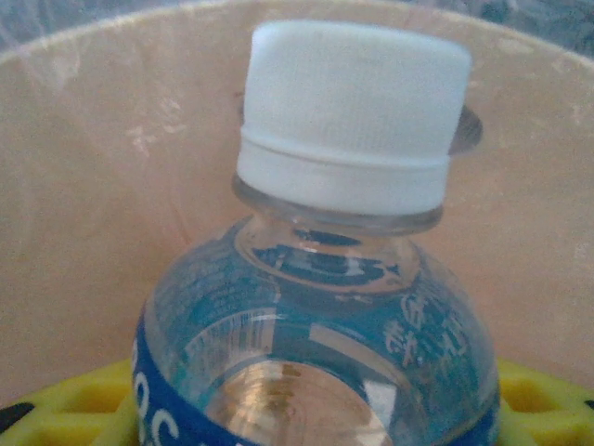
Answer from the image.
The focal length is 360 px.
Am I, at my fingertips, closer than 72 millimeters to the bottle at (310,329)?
yes
